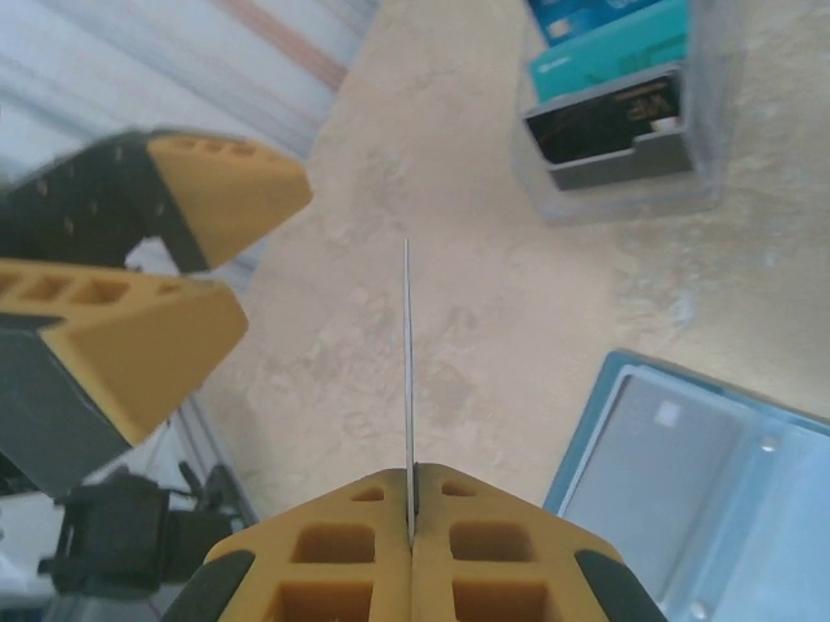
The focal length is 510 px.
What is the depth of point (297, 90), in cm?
70.2
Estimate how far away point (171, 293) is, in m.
0.122
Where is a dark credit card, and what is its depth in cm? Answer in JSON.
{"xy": [598, 126], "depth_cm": 27.2}
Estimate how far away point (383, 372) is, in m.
0.411
